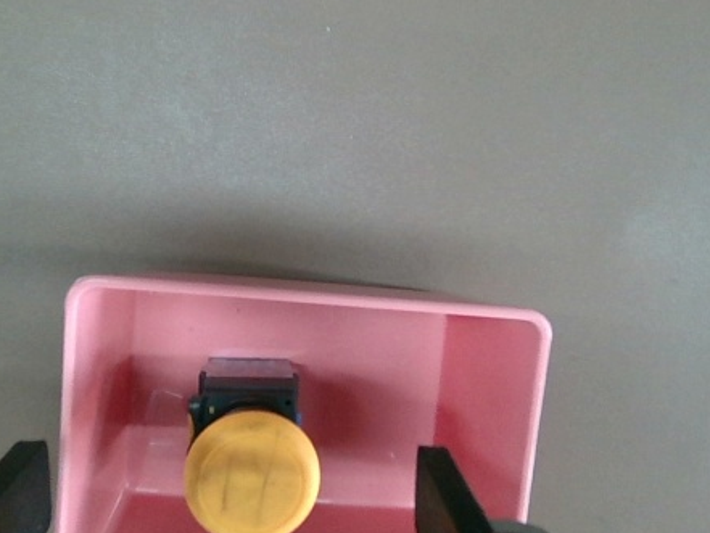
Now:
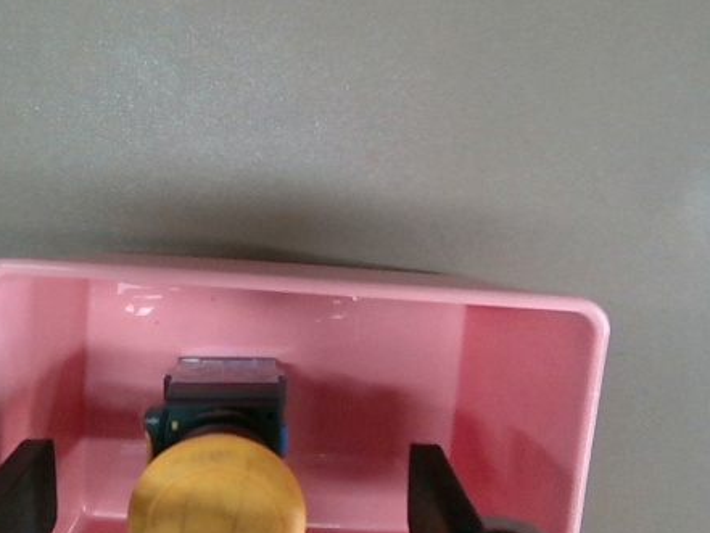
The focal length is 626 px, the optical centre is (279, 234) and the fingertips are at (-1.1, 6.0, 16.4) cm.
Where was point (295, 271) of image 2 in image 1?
[308, 287]
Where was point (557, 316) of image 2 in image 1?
[517, 324]
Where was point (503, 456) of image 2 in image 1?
[474, 439]
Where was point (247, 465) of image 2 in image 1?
[277, 433]
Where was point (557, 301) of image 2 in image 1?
[517, 312]
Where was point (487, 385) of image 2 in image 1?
[462, 381]
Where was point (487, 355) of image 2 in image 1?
[462, 356]
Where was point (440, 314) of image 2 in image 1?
[425, 322]
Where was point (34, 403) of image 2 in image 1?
[100, 393]
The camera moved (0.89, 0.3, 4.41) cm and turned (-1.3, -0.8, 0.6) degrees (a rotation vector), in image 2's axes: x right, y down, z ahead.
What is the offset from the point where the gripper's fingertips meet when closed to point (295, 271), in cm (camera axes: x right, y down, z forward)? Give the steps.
Same point in image 1: (308, 287)
Lens distortion: small
Corrected for the turn = (308, 287) rotated by (1.3, 0.8, -0.6) degrees = (317, 272)
Shift in x = 317 − 295 = 22 px
Pixels from centre = 317 − 279 = 38 px
Depth = (focal length × move right − pixels from centre × move ahead) / shift = (626 × 0.89 − 38 × 4.41) / 22 = (557.14 − 167.58) / 22 = 389.56 / 22 = 17.7 cm
Right of the camera = (x − centre x) × depth / focal length = (295 − 279) × 17.7 / 626 = 0.5 cm
Down from the camera = (y − centre y) × depth / focal length = (271 − 234) × 17.7 / 626 = 1.0 cm
From the fingertips = (right, down, depth) − fingertips = (0.5, 1.0, 17.7) − (-1.1, 6.0, 16.4) = (1.6, -5.0, 1.3) cm
Between the fingers? no
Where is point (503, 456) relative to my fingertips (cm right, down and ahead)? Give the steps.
Same point in image 1: (474, 439)
Lens distortion: small
Corrected for the turn = (474, 439) rotated by (1.3, 0.8, -0.6) degrees = (484, 422)
Shift in y = 422 − 456 = -34 px
Pixels from centre = 422 − 234 = 188 px
Depth = (focal length × move down − pixels from centre × move ahead) / shift = (626 × 0.3 − 188 × 4.41) / (-34) = (187.8 − 829.08) / (-34) = -641.28 / (-34) = 18.9 cm
Right of the camera = (x − centre x) × depth / focal length = (503 − 279) × 18.9 / 626 = 6.8 cm
Down from the camera = (y − centre y) × depth / focal length = (456 − 234) × 18.9 / 626 = 6.7 cm
From the fingertips = (right, down, depth) − fingertips = (6.8, 6.7, 18.9) − (-1.1, 6.0, 16.4) = (7.9, 0.7, 2.5) cm
Between the fingers? no
